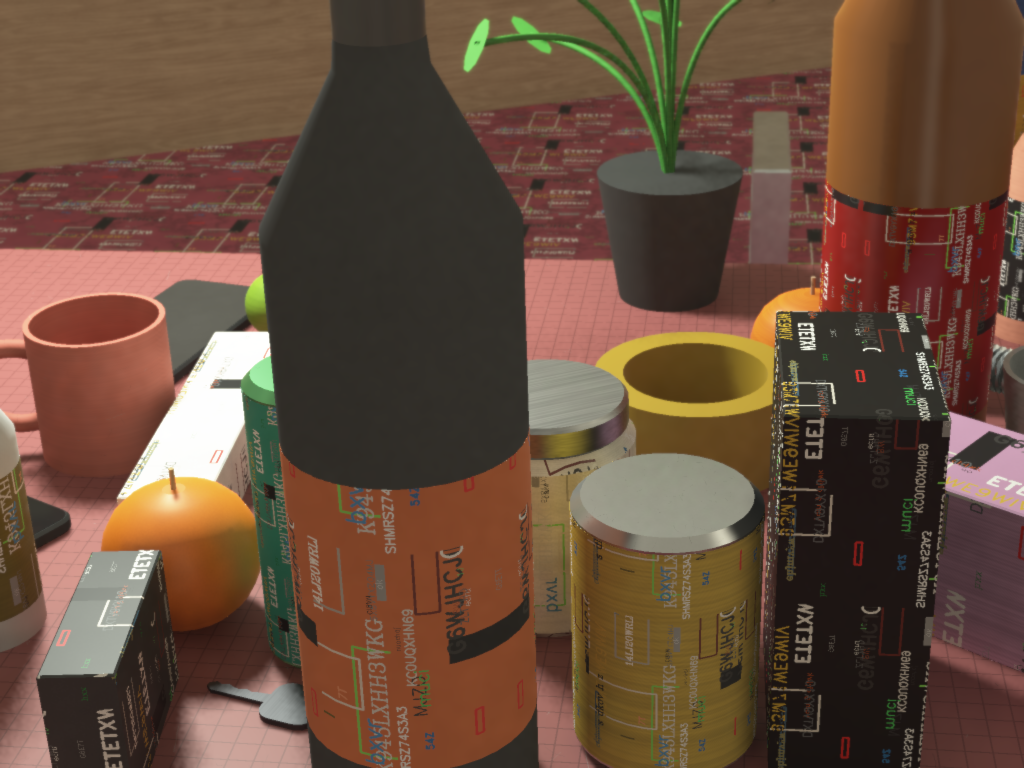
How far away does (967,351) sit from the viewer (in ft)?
2.69

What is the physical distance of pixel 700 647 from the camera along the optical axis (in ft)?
2.04

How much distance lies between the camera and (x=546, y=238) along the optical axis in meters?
3.24

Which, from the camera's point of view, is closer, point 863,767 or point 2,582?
point 863,767

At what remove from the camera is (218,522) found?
2.403 ft

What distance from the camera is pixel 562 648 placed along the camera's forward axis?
0.74 m

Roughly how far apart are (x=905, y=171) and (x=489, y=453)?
0.32 m

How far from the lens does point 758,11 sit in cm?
420.5

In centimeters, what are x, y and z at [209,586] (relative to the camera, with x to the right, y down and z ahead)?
(-13.2, 8.8, 72.8)

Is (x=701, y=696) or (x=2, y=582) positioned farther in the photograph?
(x=2, y=582)

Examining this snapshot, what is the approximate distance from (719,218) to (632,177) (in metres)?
0.06

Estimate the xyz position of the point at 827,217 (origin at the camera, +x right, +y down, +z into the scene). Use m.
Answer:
(0.156, -0.082, 0.826)

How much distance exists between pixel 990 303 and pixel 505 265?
0.37m

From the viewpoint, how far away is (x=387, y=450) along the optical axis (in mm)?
544

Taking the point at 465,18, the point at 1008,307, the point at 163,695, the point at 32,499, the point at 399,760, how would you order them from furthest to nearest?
the point at 465,18, the point at 1008,307, the point at 32,499, the point at 163,695, the point at 399,760

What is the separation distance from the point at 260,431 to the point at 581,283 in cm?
48.0

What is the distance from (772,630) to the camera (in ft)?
2.11
